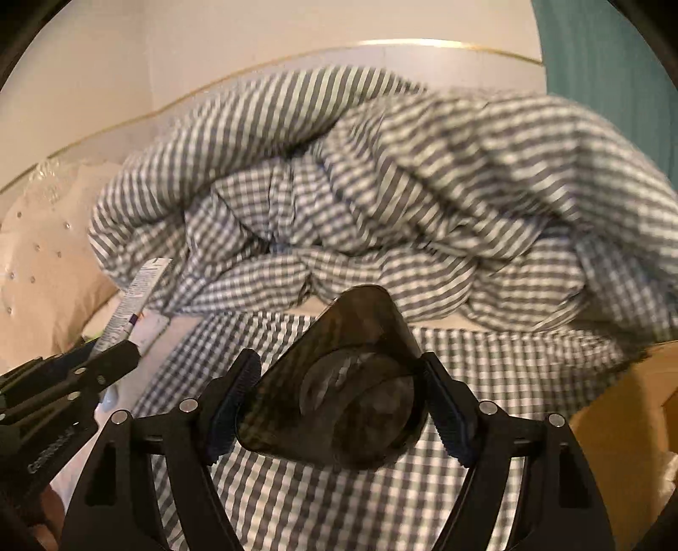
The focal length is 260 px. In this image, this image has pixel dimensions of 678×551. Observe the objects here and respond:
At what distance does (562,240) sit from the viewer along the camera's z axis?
0.252 meters

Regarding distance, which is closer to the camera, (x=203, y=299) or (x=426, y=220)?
(x=426, y=220)

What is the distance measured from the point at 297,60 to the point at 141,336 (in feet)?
3.876

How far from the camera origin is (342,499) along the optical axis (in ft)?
0.645

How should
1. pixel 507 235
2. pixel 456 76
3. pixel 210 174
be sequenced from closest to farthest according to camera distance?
1. pixel 507 235
2. pixel 210 174
3. pixel 456 76

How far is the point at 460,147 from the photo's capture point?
23.0 centimetres

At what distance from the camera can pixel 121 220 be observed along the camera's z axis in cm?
29.7

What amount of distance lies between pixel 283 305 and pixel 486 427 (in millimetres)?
389

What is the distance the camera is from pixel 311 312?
1.386 ft

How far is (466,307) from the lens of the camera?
372 mm

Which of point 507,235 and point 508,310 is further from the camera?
point 508,310

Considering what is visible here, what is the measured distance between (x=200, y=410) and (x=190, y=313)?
445mm

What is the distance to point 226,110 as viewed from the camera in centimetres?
27.4

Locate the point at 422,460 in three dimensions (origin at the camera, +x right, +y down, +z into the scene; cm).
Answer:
(8.7, 18.5, 22.0)

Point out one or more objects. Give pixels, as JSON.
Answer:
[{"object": "cardboard box", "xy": [623, 420]}]

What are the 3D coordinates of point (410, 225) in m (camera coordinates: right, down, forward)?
(0.087, -0.072, 0.310)

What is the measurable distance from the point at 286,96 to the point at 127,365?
0.364m

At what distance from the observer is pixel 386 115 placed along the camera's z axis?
25.2cm
